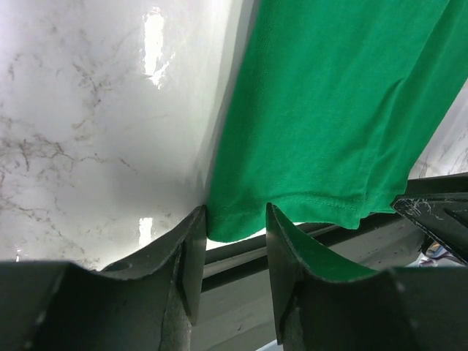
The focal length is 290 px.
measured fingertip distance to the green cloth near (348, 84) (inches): 3.7
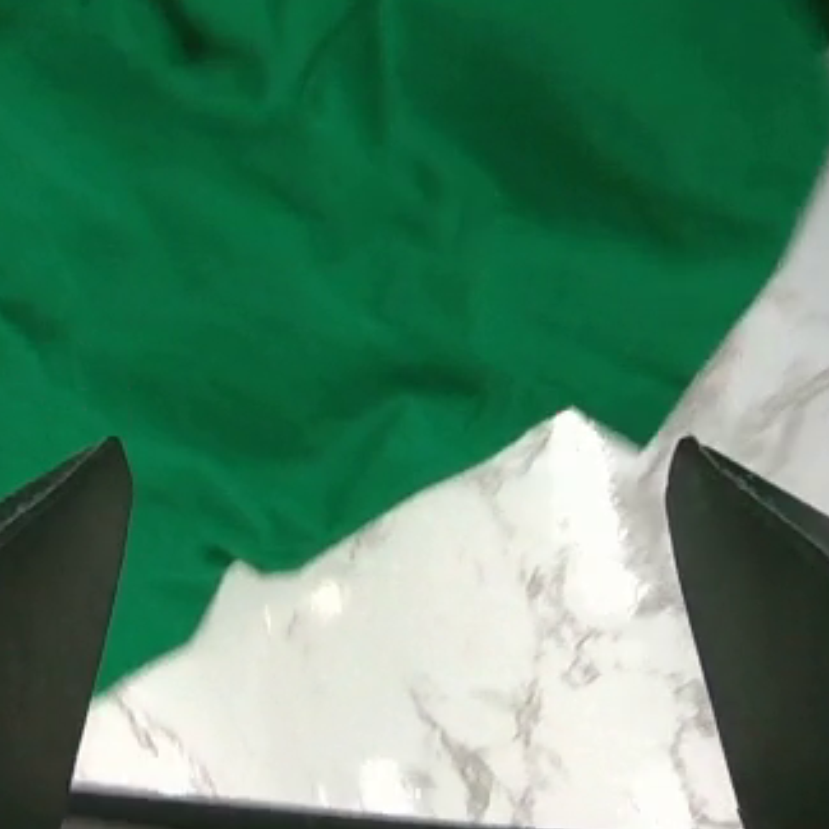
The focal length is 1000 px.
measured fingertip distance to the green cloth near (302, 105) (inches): 7.0
